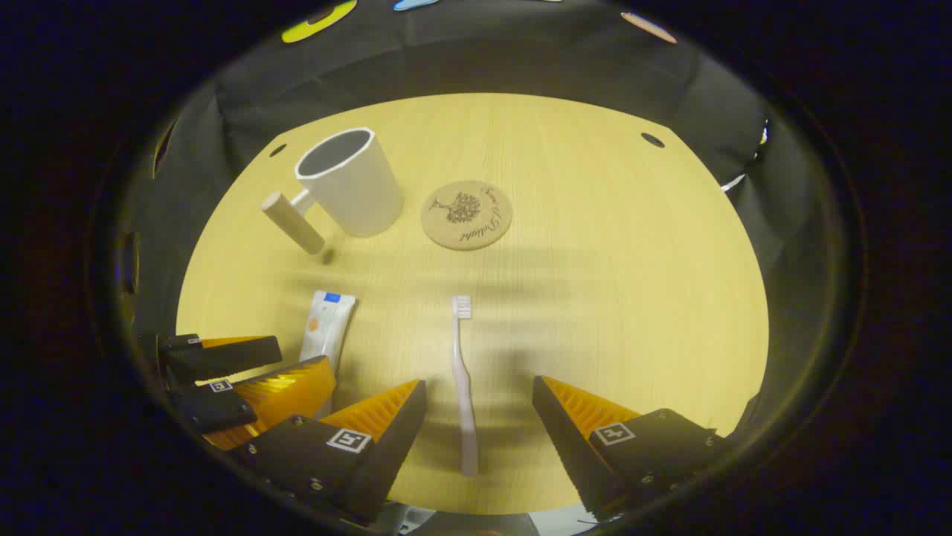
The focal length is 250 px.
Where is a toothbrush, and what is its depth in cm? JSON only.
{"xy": [461, 300], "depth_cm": 22.0}
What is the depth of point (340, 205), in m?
0.188
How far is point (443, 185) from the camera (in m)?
0.268
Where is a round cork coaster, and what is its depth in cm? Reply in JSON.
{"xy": [467, 209], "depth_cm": 25.3}
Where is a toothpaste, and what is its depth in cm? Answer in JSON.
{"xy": [332, 306], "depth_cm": 21.0}
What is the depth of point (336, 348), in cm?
20.1
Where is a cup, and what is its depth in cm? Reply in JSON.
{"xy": [342, 170], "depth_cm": 15.0}
